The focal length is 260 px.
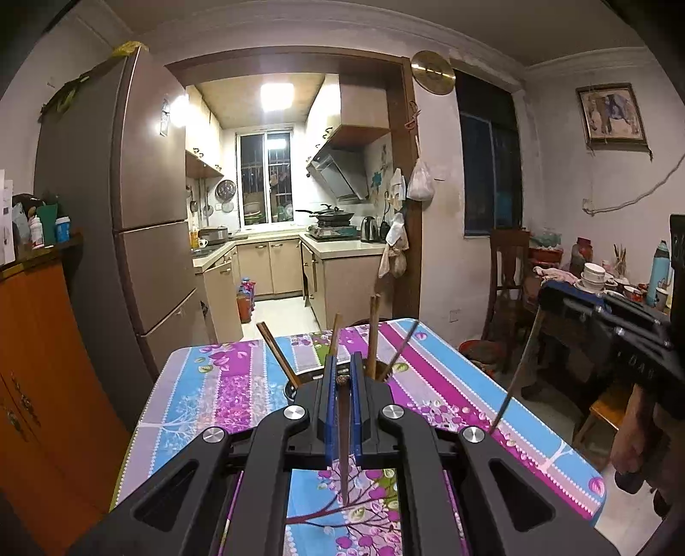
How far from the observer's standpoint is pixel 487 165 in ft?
5.34

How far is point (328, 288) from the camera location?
5.923ft

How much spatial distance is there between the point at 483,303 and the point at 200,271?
209.5 centimetres

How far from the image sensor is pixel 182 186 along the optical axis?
1022 millimetres

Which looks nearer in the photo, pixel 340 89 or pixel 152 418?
pixel 152 418

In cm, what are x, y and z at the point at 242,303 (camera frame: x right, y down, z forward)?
(-101.4, 12.0, 257.4)

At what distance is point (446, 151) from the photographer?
143.5cm

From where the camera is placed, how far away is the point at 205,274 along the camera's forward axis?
63.00 inches

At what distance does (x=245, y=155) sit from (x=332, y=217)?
1.91 m

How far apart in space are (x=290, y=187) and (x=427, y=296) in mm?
2641

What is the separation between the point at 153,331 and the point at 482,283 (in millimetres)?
2058

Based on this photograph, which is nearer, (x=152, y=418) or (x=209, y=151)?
(x=152, y=418)

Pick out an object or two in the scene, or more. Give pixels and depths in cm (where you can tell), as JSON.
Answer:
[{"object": "single brown chopstick", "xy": [343, 453]}, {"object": "lit kitchen", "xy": [278, 205], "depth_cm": 348.7}, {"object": "dark holder", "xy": [381, 372]}, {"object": "tall brown refrigerator", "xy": [141, 205], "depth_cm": 68.1}]

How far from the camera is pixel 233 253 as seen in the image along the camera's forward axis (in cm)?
272.0

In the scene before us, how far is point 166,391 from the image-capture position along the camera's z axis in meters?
0.48

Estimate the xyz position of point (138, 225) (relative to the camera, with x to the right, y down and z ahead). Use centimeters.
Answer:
(-68.1, -22.1, 67.1)

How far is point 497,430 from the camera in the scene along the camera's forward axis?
1.195 ft

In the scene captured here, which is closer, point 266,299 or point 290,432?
point 290,432
